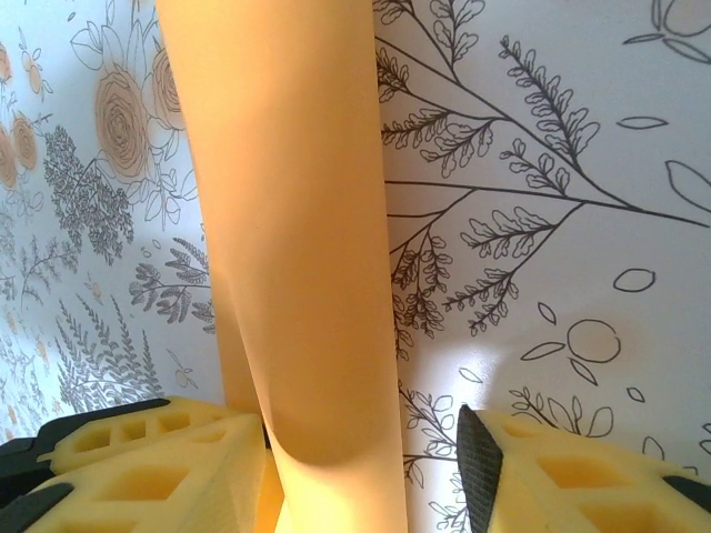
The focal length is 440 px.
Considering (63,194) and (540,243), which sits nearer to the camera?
(540,243)

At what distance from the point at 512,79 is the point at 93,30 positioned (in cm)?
16.0

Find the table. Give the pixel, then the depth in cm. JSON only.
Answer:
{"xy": [556, 278], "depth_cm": 8.3}

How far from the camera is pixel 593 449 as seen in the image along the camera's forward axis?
71 millimetres

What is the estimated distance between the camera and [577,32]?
0.072m

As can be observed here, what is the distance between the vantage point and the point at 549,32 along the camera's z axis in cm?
7.4

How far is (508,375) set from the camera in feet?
0.307

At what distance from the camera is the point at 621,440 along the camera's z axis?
8.2 centimetres

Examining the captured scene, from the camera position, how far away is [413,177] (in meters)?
0.096

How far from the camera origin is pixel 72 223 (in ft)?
0.702

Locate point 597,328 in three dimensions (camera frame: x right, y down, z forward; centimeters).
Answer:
(4.5, 1.2, 8.0)

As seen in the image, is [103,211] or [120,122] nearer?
[120,122]

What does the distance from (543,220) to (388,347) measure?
0.140 ft

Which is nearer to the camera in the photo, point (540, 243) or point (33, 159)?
point (540, 243)

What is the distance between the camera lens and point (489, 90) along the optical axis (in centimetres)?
8.2

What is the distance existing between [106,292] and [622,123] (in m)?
0.219

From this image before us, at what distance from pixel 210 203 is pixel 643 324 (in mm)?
87

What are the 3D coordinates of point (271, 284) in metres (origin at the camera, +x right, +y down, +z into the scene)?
(-0.018, 0.004, 0.089)
